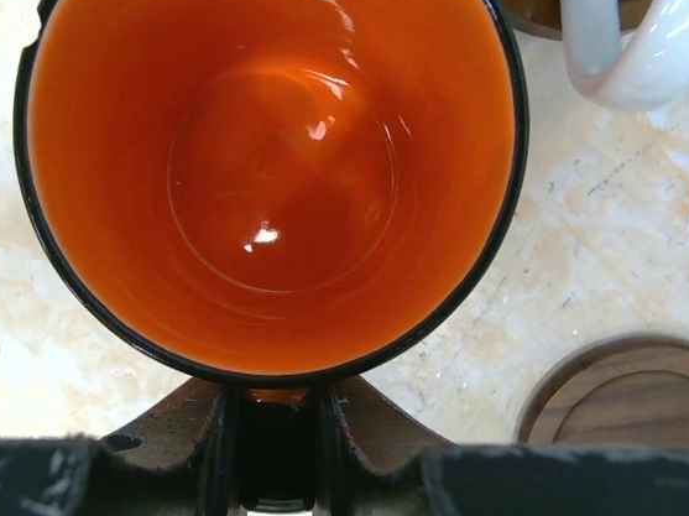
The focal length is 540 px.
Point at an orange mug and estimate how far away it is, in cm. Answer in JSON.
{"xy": [271, 114], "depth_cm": 16.0}
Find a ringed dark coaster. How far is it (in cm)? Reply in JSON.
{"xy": [640, 392], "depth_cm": 19.2}
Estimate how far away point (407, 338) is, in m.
0.091
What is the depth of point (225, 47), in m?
0.140
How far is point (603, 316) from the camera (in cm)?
19.4
